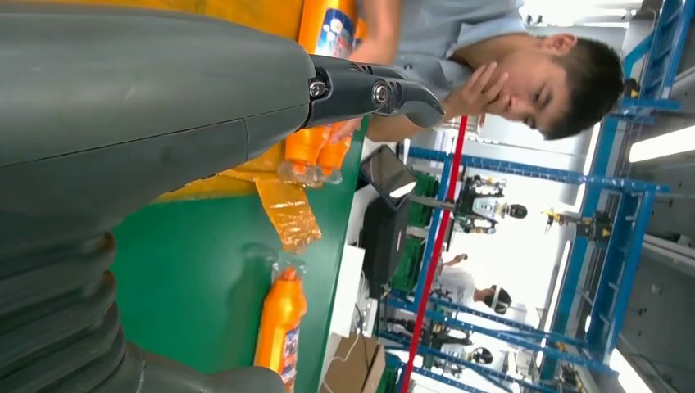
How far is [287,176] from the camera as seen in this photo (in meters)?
0.563
